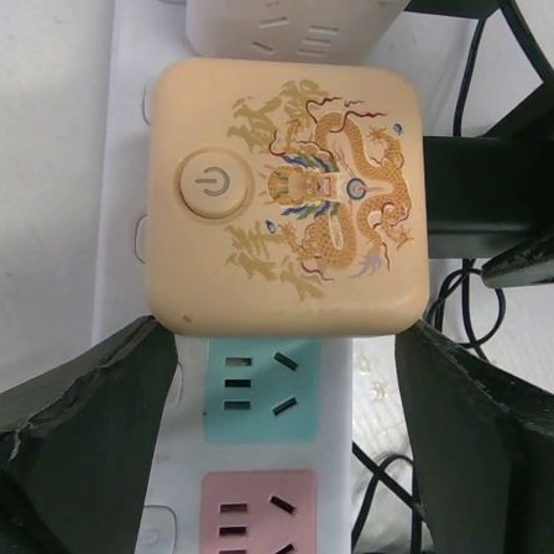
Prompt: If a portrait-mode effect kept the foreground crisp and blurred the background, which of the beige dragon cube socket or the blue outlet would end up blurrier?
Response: the blue outlet

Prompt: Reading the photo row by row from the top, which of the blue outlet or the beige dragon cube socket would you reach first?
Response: the beige dragon cube socket

